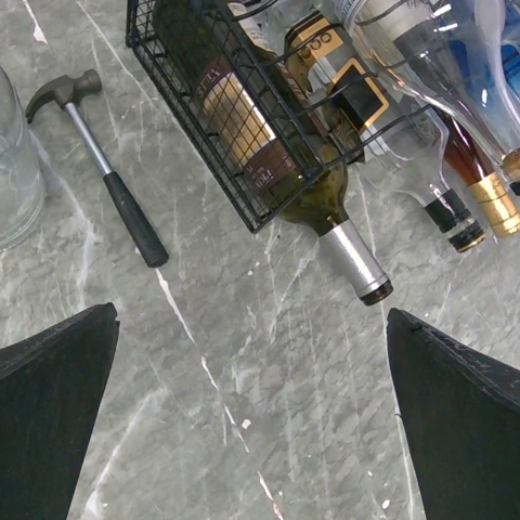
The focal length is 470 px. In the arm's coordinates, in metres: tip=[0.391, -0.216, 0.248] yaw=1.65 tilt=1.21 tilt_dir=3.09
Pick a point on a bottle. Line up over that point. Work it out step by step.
Bottle: pixel (237, 114)
Spot straight below the gripper: (160, 368)
Offset right in the picture ≈ 0.033 m
Offset up in the picture ≈ 0.182 m
Picture right, in the arm's axes = (cos(yaw), sin(yaw)) = (cos(1.65), sin(1.65)) = (-0.079, 0.997)
Picture up, in the arm's axes = (-sin(yaw), cos(yaw)) = (-0.997, -0.079)
Move = offset right * picture right + offset up * picture up = 0.033 * (-0.079, 0.997) + 0.182 * (-0.997, -0.079) = (-0.184, 0.019) m
Target = tip + move = (0.391, -0.216) + (-0.184, 0.019) = (0.207, -0.197) m
Distance to move = sqrt((-0.184)^2 + 0.019^2) = 0.185 m
Lined up before moving (within 0.02 m)? 0.185 >= 0.02, so no
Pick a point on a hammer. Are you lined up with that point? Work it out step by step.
Hammer: pixel (65, 89)
Spot straight below the gripper: (160, 368)
Offset right in the picture ≈ -0.093 m
Offset up in the picture ≈ 0.206 m
Picture right, in the arm's axes = (cos(yaw), sin(yaw)) = (cos(1.65), sin(1.65)) = (-0.079, 0.997)
Picture up, in the arm's axes = (-sin(yaw), cos(yaw)) = (-0.997, -0.079)
Move = offset right * picture right + offset up * picture up = -0.093 * (-0.079, 0.997) + 0.206 * (-0.997, -0.079) = (-0.198, -0.109) m
Target = tip + move = (0.391, -0.216) + (-0.198, -0.109) = (0.193, -0.325) m
Distance to move = sqrt((-0.198)^2 + (-0.109)^2) = 0.226 m
Lined up (within 0.02 m)? 0.226 >= 0.02, so no
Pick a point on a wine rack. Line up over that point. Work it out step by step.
Wine rack: pixel (285, 119)
Spot straight below the gripper: (160, 368)
Offset right in the picture ≈ 0.065 m
Offset up in the picture ≈ 0.174 m
Picture right, in the arm's axes = (cos(yaw), sin(yaw)) = (cos(1.65), sin(1.65)) = (-0.079, 0.997)
Picture up, in the arm's axes = (-sin(yaw), cos(yaw)) = (-0.997, -0.079)
Move = offset right * picture right + offset up * picture up = 0.065 * (-0.079, 0.997) + 0.174 * (-0.997, -0.079) = (-0.179, 0.051) m
Target = tip + move = (0.391, -0.216) + (-0.179, 0.051) = (0.212, -0.165) m
Distance to move = sqrt((-0.179)^2 + 0.051^2) = 0.186 m
Lined up before moving (within 0.02 m)? 0.186 >= 0.02, so no
